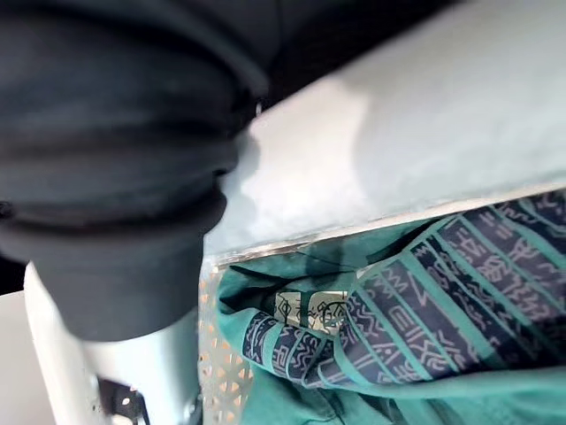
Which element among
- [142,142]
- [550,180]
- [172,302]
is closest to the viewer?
[550,180]

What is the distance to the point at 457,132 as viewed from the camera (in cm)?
7.0

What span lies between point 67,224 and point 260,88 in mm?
80

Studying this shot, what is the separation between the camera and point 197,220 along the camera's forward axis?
73 mm

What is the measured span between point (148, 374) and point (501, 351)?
12.4 cm

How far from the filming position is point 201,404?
0.135m

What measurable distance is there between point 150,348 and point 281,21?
0.421ft

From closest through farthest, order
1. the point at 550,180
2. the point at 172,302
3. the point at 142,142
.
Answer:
the point at 550,180, the point at 142,142, the point at 172,302

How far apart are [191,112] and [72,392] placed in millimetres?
109

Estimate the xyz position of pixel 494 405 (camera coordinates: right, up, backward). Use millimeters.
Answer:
(66, -54, -79)

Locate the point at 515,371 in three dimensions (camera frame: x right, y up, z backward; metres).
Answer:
(0.066, -0.040, -0.072)

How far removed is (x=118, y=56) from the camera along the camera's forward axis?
0.064 metres

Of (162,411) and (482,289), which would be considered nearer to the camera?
(482,289)

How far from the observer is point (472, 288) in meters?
0.082

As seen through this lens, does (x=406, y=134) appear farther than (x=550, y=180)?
Yes

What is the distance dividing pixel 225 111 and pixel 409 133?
0.181 feet

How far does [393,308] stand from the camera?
0.090m

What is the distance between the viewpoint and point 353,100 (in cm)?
8.3

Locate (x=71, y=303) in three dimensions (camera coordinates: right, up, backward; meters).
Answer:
(-0.067, -0.026, -0.087)

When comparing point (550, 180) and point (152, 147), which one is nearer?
point (550, 180)

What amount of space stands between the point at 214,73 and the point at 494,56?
0.250 ft

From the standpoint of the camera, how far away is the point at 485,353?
0.254 feet

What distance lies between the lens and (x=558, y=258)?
72 millimetres
